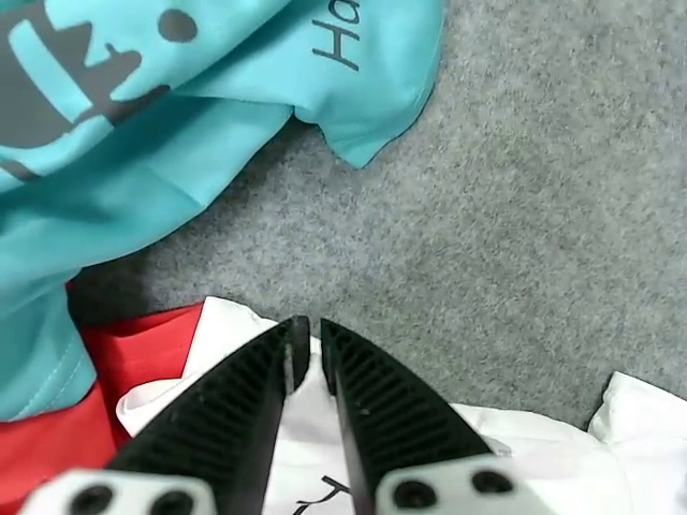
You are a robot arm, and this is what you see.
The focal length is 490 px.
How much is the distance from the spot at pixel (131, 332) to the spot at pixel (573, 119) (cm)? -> 21.7
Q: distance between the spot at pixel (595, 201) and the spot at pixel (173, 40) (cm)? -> 20.3
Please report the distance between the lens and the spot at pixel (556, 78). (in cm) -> 22.9
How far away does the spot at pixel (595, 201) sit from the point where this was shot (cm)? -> 23.7
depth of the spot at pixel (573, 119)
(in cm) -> 23.2
